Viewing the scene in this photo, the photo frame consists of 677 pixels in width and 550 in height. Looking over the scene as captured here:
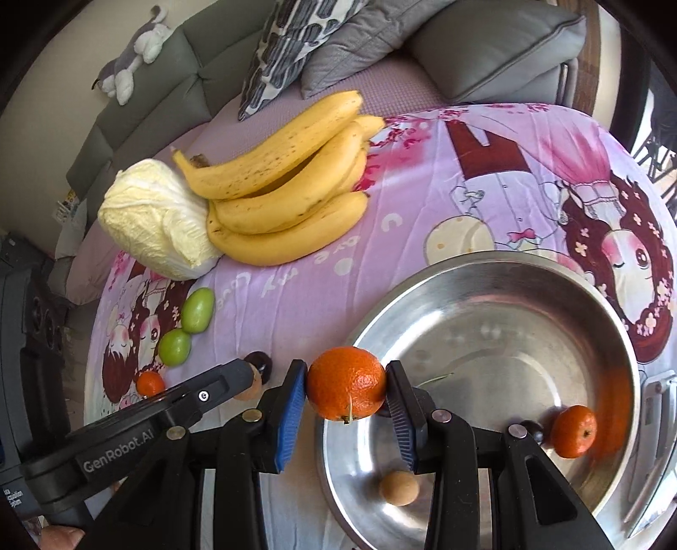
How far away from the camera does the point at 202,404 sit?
11.1cm

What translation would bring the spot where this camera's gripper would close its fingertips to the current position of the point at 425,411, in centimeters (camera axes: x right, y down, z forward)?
(2.8, 0.4, -4.6)

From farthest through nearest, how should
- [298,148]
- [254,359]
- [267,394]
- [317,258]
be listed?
1. [317,258]
2. [254,359]
3. [298,148]
4. [267,394]

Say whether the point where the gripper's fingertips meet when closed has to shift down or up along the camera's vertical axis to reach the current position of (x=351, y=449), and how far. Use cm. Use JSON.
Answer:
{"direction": "down", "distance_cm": 7.1}

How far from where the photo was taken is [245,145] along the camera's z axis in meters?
0.413

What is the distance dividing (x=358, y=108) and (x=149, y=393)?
394mm

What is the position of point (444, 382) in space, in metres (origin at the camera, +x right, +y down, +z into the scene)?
(0.073, 0.061, 0.170)

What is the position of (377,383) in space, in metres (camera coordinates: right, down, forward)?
(0.015, 0.037, 0.108)

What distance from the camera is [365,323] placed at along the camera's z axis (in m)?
0.173

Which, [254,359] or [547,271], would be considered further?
[254,359]

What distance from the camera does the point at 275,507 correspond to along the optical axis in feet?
0.554

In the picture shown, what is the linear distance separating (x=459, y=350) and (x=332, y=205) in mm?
171

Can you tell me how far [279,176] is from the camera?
8.46 inches

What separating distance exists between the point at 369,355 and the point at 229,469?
7.8 cm

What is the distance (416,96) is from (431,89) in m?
0.032

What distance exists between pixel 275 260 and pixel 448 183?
0.192m

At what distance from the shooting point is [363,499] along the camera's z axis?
145 millimetres

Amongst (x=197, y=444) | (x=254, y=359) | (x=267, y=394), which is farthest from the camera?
(x=254, y=359)

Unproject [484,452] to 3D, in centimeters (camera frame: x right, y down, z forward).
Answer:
(4.5, 5.0, 6.4)

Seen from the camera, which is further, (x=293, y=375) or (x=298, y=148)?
(x=298, y=148)

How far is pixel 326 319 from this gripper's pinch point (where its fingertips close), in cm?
9.1

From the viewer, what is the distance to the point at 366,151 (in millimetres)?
263

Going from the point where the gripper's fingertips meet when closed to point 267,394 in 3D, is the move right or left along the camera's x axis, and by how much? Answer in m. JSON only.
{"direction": "left", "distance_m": 0.031}

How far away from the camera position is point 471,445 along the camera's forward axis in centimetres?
6.1

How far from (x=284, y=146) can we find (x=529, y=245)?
22.0 cm

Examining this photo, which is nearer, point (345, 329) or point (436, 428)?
point (436, 428)

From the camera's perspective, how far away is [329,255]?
0.245 m
